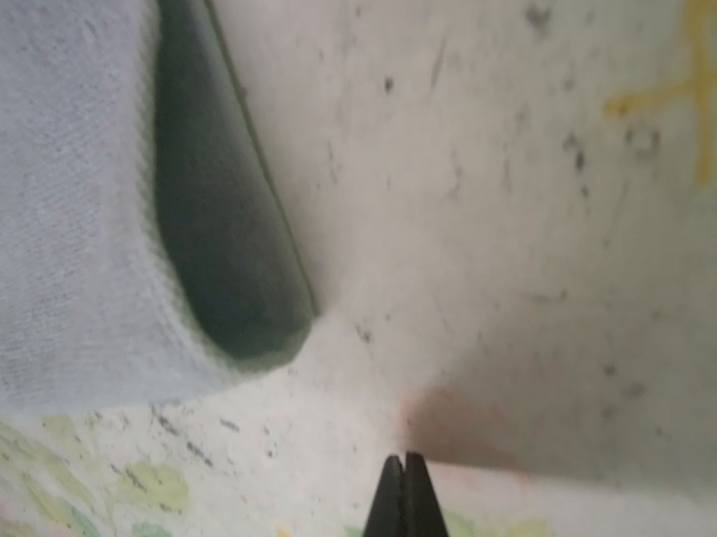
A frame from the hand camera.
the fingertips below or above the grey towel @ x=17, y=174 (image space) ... below
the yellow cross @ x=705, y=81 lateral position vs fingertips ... 5 centimetres right
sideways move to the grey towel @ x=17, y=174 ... 11 centimetres left
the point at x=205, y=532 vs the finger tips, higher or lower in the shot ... lower
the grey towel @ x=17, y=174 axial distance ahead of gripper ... 5 centimetres
